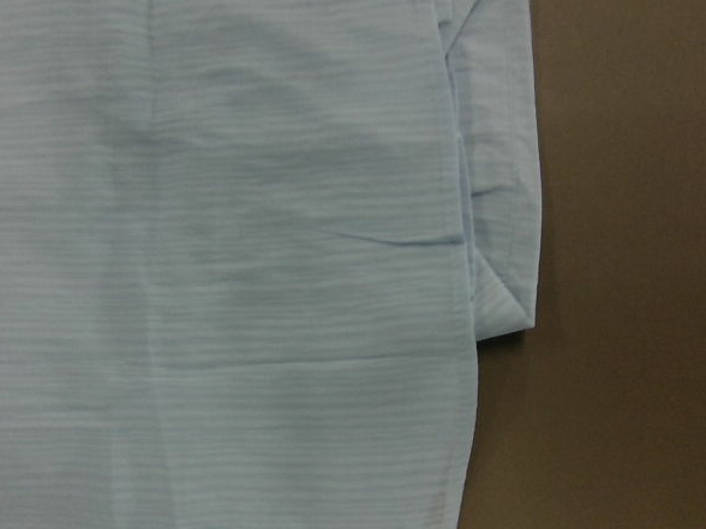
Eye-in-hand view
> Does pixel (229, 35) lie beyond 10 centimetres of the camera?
Yes.
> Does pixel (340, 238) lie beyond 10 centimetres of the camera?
Yes.
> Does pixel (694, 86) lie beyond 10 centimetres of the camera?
Yes.
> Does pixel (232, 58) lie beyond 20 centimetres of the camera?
Yes.
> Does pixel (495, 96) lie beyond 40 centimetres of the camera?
No.
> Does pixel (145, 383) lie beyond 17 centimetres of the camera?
Yes.
